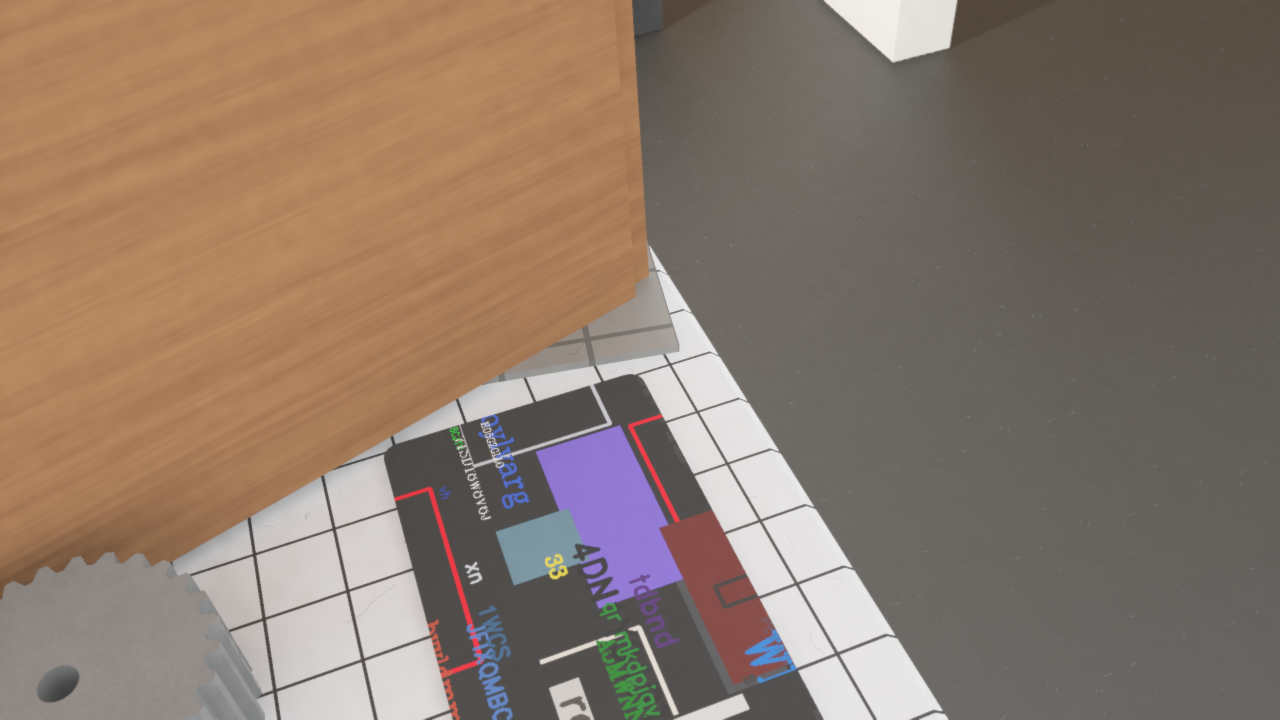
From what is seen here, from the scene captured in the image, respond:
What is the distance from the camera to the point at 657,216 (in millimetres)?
1795

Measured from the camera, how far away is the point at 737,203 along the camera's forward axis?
180.9 cm

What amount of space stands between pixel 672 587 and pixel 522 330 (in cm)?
6.4

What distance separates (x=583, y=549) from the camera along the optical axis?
0.193 metres

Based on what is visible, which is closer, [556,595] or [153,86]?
[153,86]

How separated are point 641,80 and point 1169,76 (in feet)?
3.233

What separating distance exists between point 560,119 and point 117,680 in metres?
0.116

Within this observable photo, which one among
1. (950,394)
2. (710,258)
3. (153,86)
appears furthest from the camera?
(710,258)

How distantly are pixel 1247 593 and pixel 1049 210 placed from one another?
72.4 centimetres

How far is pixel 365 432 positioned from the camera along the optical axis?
208 millimetres

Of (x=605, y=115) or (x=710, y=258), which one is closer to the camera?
(x=605, y=115)

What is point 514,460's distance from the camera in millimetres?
208

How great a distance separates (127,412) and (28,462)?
1.6 cm

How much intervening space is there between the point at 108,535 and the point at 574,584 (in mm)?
79

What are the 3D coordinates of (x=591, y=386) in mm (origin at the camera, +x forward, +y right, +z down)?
(221, -10, 5)

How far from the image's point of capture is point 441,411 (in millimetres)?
220

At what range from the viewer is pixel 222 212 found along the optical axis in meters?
0.164

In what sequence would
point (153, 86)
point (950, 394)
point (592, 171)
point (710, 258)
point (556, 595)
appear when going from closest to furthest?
point (153, 86) < point (556, 595) < point (592, 171) < point (950, 394) < point (710, 258)

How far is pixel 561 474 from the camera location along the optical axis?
20.5 cm

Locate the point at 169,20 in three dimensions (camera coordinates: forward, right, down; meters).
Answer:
(0.144, -0.062, -0.045)

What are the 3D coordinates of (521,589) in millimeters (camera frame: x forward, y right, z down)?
(188, -21, 40)

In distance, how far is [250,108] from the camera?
0.517 feet

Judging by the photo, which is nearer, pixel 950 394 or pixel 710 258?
pixel 950 394
